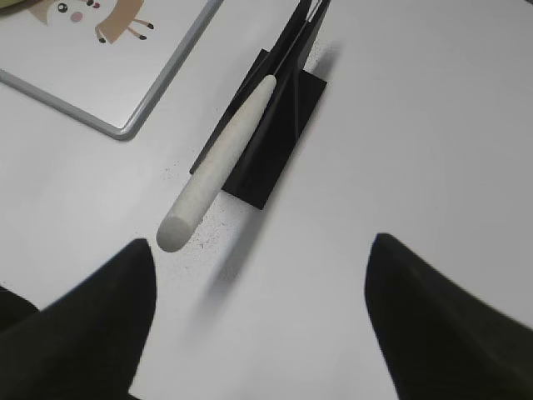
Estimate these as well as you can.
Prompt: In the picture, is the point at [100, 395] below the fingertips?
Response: Yes.

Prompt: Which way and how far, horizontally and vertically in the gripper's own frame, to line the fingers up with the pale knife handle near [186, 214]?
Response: 1.6 inches to the left; 1.4 inches down.

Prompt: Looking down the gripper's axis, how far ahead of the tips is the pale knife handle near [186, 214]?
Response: Roughly 3.9 inches.

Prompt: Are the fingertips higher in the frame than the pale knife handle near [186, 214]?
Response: No.

